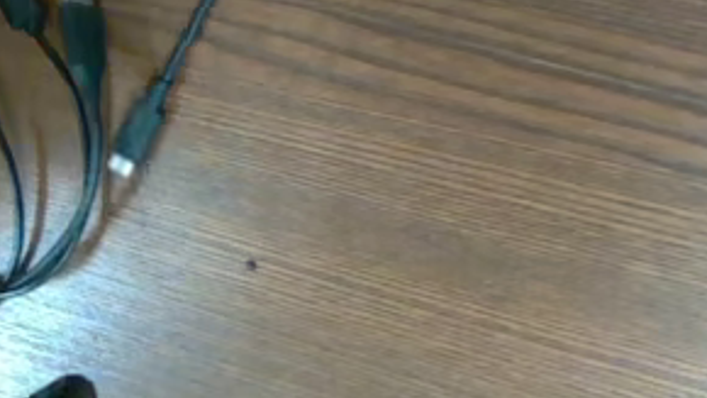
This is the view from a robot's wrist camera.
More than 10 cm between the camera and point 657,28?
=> Yes
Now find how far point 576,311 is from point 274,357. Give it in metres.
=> roughly 0.113 m
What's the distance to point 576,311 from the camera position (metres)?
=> Looks like 0.263 m.
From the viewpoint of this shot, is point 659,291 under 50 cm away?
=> Yes
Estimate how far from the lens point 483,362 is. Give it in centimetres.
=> About 27.7 cm.
